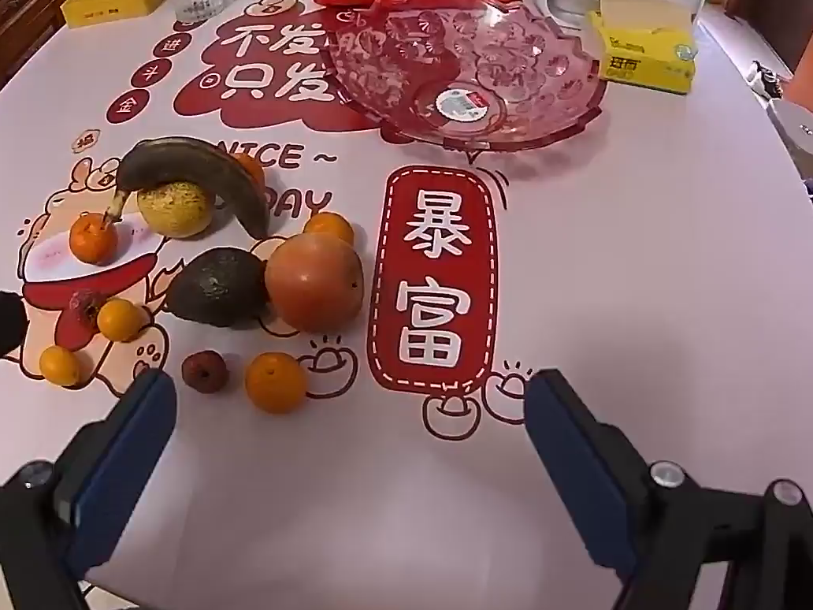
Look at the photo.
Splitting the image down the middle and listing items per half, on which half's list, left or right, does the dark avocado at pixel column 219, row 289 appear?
Left

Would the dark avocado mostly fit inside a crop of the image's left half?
Yes

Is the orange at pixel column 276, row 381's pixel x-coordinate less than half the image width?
Yes

